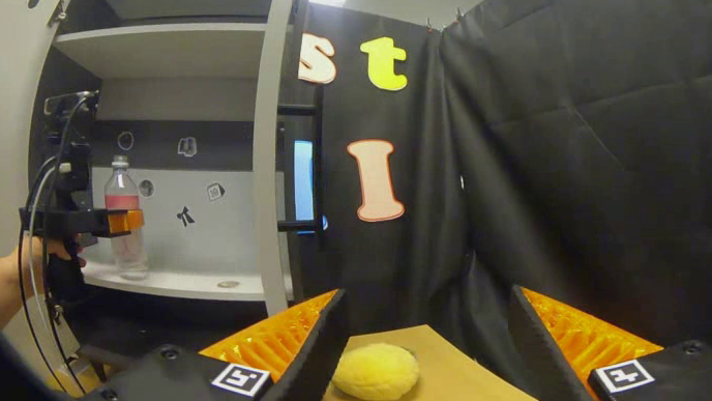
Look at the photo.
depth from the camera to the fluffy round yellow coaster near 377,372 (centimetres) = 54
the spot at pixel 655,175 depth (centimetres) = 50
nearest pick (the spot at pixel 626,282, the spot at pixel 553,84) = spot at pixel 626,282
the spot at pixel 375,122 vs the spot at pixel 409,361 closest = spot at pixel 409,361
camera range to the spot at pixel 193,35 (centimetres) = 47
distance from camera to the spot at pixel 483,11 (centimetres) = 99
